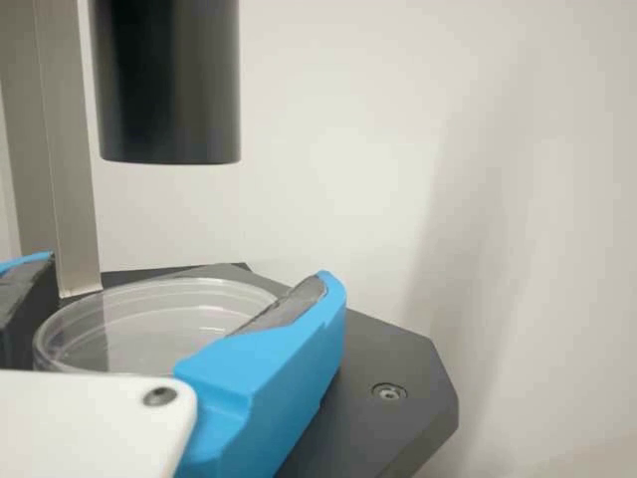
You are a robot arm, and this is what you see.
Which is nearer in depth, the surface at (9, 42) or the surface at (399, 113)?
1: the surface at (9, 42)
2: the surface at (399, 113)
1

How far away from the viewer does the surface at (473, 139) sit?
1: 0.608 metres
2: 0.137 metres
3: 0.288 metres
3

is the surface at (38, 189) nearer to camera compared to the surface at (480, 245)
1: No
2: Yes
2

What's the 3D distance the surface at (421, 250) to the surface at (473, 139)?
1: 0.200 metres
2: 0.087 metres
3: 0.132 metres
2

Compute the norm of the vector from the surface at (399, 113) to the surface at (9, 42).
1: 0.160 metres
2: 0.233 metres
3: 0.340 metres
2

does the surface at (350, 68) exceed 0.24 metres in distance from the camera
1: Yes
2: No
1

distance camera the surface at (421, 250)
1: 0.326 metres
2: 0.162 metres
1

